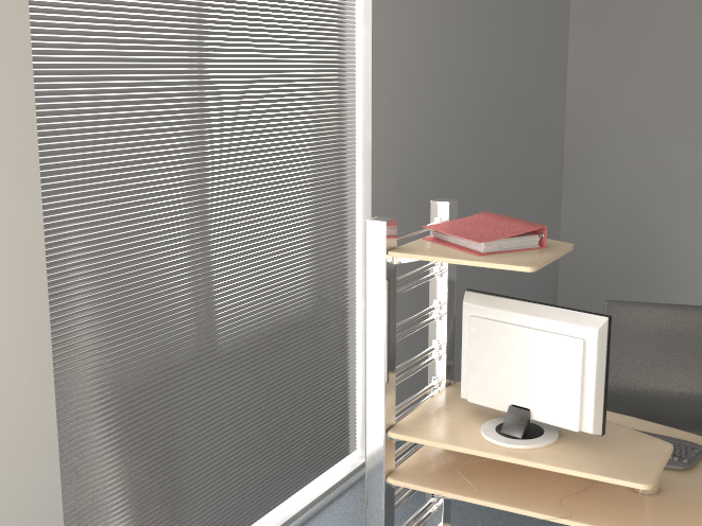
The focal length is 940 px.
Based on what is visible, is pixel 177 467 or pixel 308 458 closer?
pixel 177 467

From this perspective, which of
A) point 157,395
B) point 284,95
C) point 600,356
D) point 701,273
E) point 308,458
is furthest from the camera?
point 701,273

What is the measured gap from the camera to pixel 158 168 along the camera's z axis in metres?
3.34

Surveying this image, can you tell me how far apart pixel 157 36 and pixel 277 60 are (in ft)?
2.37

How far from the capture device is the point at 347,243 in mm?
4542

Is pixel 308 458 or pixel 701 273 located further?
pixel 701 273

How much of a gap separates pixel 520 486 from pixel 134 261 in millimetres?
1495

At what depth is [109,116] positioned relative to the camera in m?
3.10

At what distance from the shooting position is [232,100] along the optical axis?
3.65 meters

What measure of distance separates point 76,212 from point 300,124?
1.30m

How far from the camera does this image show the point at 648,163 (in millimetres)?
6877

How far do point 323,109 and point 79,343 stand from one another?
166 cm

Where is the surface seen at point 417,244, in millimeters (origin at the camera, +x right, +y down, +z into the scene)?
(212, -59, 2972)

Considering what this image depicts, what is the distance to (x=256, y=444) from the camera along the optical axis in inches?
159

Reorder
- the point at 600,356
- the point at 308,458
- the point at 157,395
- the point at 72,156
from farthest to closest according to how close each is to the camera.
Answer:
the point at 308,458 > the point at 157,395 > the point at 72,156 > the point at 600,356

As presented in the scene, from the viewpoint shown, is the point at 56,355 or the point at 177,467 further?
the point at 177,467

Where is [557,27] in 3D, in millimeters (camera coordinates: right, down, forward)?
(1495, -1715, 6735)

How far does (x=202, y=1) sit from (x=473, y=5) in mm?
2366

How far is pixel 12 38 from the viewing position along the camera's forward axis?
2659 mm

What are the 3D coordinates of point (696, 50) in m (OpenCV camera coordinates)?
(2.46, -1.52, 6.56)

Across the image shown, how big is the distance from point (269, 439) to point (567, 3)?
4.33 meters

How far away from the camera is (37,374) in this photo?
2.87 m

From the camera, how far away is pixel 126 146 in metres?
3.18
